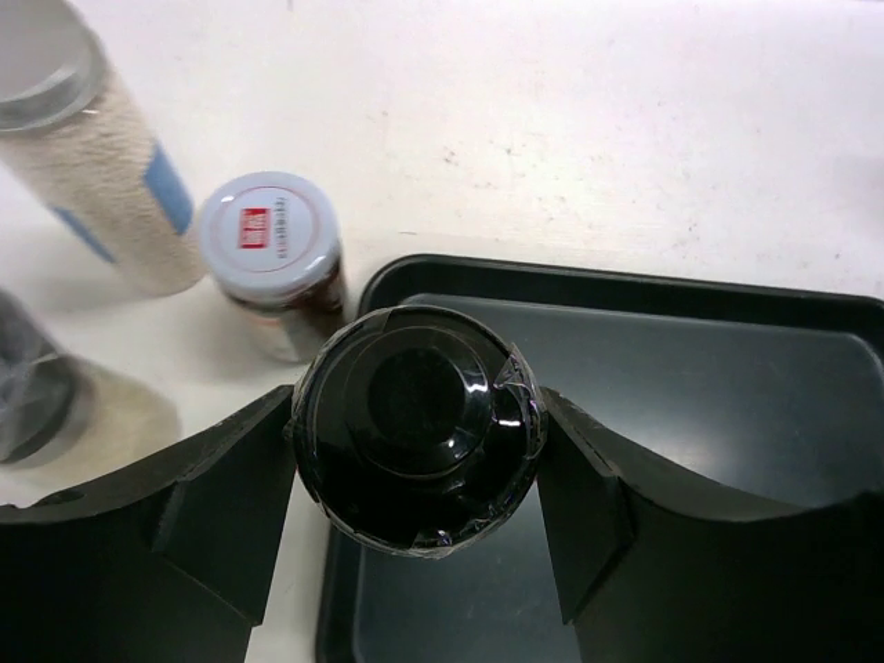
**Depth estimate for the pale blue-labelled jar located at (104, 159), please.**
Around 22.3 cm

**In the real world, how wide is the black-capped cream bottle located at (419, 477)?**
Around 5.5 cm

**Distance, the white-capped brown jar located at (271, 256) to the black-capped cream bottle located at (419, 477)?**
Around 14.7 cm

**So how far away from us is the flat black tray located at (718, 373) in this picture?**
Around 32.3 cm

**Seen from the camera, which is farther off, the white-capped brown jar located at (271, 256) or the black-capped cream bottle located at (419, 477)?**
The white-capped brown jar

